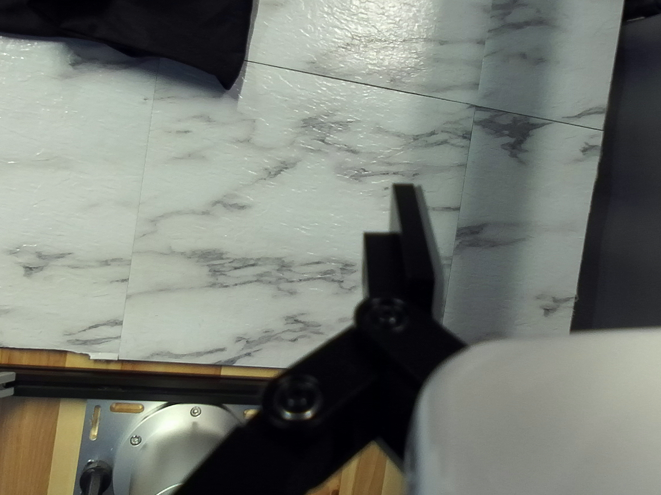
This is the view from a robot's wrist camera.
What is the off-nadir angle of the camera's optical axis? ~18°
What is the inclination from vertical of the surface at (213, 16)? ~83°
